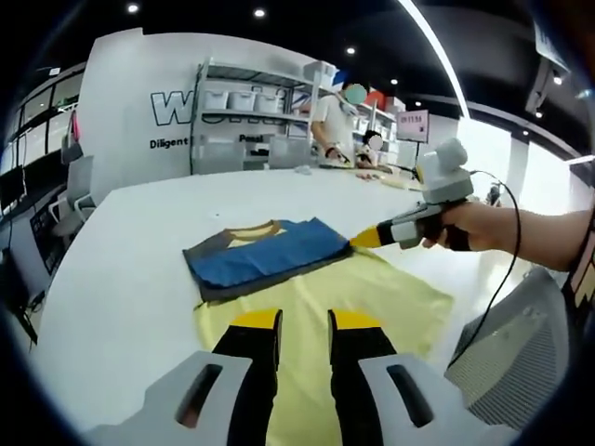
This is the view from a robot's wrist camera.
<question>Work out how far the spot at <273, 293> is from the camera's viewpoint. In cm, please.</question>
<answer>26.9 centimeters.</answer>
<question>Would you say the spot at <288, 379> is behind the spot at <149, 292>, depth-wise, from the camera's view? Write 1 for yes and 0 for no.</question>
<answer>0</answer>
<question>Need to know if the spot at <165, 285> is further from the camera than the spot at <312, 381>. Write 1 for yes and 0 for no.</question>
<answer>1</answer>
